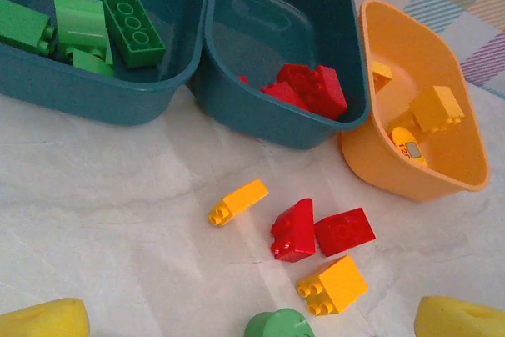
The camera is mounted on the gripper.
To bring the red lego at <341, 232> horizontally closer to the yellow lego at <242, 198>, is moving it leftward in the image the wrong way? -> no
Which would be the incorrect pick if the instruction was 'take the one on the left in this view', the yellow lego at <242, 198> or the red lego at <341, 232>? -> the red lego
